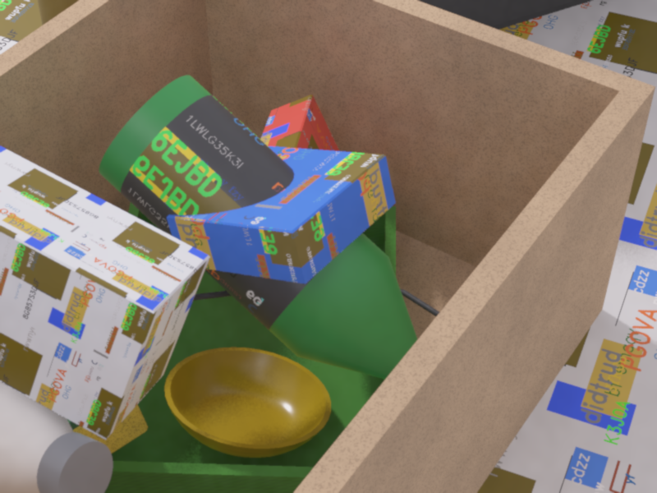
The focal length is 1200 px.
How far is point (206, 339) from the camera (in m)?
0.712
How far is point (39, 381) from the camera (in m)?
0.504
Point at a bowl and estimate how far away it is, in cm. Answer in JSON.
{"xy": [247, 401], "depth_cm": 67.4}
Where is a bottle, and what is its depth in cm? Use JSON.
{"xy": [239, 171], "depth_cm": 57.6}
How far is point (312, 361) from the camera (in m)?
0.700
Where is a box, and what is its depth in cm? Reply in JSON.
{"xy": [295, 217], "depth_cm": 55.0}
